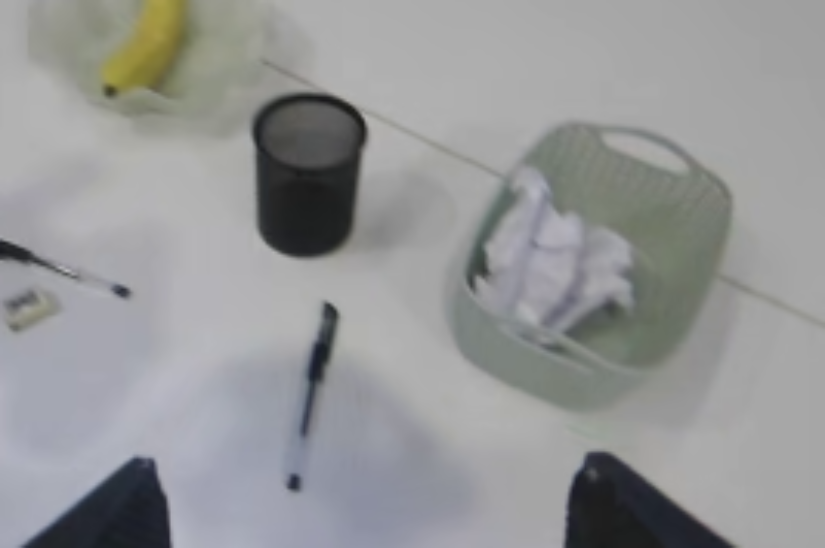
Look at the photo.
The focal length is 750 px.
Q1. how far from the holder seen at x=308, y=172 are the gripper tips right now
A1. about 413 mm

